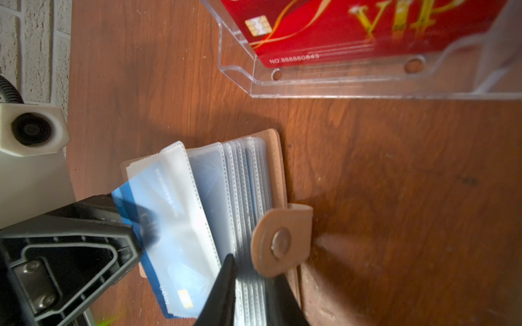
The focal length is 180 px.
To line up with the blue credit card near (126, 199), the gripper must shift left.
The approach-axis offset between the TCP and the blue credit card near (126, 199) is 38 mm.
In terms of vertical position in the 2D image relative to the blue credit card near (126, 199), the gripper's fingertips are further down.
